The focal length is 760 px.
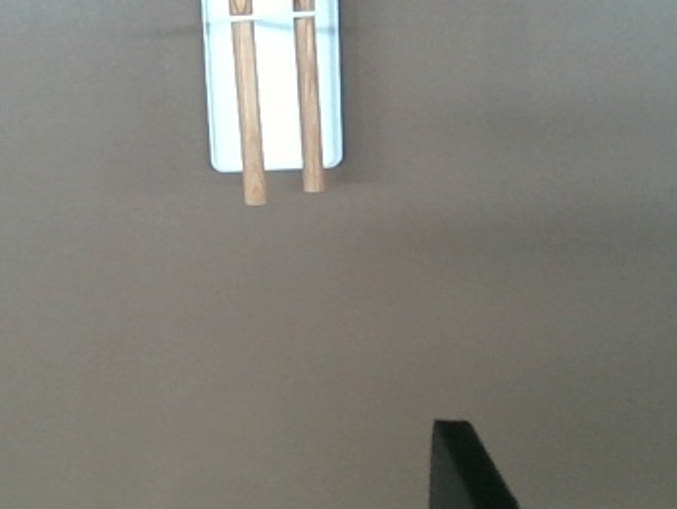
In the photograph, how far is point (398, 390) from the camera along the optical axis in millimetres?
679

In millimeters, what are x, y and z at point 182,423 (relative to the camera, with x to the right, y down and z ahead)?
(-138, 148, 675)

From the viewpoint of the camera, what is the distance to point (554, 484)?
0.713 meters

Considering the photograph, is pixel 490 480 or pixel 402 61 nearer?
pixel 490 480

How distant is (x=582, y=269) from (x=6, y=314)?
0.489 metres

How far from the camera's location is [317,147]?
0.525m

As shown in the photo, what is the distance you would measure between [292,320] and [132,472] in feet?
0.671

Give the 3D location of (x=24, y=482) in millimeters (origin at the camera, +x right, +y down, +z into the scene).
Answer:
(-285, 206, 682)

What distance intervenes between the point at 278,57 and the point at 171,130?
0.368 feet

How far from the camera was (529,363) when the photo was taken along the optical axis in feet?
2.228

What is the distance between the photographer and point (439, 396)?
2.239 ft

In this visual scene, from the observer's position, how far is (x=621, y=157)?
633mm

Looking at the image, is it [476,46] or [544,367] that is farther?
[544,367]

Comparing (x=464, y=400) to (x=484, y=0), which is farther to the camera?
(x=464, y=400)

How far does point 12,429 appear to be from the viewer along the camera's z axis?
0.666 metres

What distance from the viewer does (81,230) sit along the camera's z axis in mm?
620

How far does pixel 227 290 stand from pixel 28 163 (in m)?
0.198

